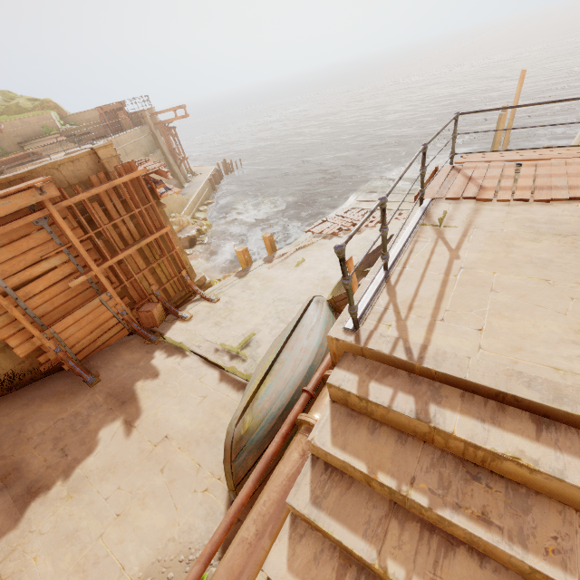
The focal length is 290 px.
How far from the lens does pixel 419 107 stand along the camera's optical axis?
161 ft

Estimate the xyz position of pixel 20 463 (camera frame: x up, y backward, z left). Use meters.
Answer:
(-3.56, -5.95, 5.53)

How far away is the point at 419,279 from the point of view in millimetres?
3496

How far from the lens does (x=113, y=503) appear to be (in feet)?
17.1

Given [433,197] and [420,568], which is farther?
[433,197]

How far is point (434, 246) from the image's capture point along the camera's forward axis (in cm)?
396

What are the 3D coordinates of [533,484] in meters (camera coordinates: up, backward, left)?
(-1.39, -2.07, -1.73)

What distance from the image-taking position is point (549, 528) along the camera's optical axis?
1924 millimetres

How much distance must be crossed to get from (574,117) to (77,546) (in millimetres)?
44765

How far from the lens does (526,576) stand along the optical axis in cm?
194

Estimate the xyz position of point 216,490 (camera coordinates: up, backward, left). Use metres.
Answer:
(-3.54, -5.11, 1.30)

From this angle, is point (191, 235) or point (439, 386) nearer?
point (439, 386)

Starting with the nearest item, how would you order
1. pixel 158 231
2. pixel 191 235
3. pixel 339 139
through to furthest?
1. pixel 158 231
2. pixel 191 235
3. pixel 339 139

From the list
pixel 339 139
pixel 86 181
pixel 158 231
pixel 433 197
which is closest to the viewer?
pixel 433 197

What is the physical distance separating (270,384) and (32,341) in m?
6.46

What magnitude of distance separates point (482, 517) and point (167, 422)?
6086 millimetres

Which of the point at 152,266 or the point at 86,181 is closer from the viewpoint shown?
the point at 86,181

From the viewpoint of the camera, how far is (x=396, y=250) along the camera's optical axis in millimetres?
4000

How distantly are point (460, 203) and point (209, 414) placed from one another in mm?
6429

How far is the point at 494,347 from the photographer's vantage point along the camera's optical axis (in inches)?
101

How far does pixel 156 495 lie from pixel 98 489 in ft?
4.04

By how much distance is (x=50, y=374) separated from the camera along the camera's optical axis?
8008 mm

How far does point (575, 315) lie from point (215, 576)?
15.4 ft
